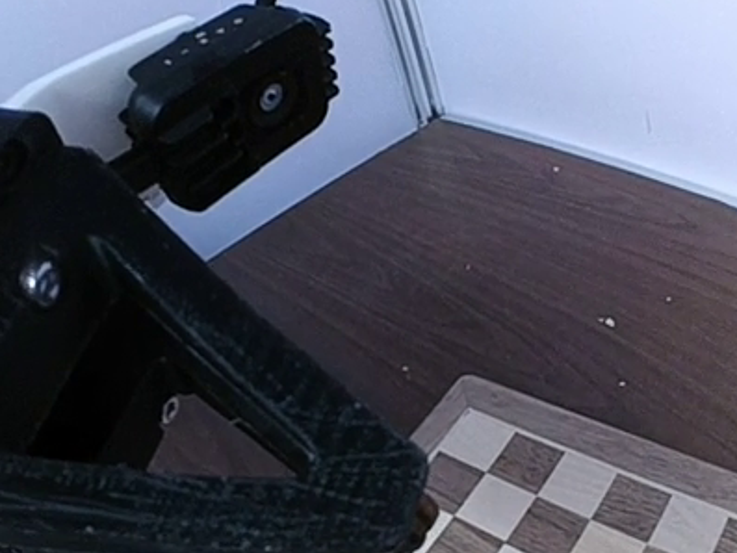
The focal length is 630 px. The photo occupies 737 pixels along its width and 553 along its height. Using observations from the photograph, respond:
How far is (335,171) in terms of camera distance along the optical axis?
0.731 m

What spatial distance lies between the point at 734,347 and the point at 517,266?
0.587 ft

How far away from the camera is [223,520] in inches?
2.92

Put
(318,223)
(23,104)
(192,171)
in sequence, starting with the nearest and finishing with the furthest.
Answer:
(23,104) → (192,171) → (318,223)

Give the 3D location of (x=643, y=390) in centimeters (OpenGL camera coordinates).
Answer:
(16.6, -6.7, -35.1)

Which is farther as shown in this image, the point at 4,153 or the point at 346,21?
the point at 346,21

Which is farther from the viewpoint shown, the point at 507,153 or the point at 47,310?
the point at 507,153

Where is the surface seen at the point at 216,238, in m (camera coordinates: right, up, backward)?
(-0.155, 0.040, -0.633)

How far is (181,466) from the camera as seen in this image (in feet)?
1.328

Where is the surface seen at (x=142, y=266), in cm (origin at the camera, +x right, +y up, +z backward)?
(-3.4, 0.2, -9.0)

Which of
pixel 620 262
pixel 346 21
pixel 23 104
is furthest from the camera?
pixel 346 21

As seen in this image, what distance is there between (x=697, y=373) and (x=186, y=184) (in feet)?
1.077

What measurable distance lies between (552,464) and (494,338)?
130 millimetres

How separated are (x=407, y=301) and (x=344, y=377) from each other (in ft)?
0.273

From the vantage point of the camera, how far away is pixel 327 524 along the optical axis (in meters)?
0.076

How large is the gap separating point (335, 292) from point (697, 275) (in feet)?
0.927

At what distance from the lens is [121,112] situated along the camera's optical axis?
132mm

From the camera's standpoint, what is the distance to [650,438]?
324mm

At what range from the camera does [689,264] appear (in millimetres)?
424

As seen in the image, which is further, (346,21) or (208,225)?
(346,21)

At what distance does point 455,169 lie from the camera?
0.625m

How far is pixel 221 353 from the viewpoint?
0.086 m

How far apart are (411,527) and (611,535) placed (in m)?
0.230
